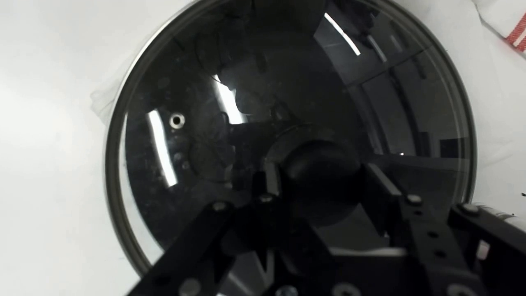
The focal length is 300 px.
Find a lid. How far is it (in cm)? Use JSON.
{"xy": [267, 78], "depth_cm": 20.5}
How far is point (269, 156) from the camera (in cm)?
17.3
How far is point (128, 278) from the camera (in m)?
0.34
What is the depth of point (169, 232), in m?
0.20
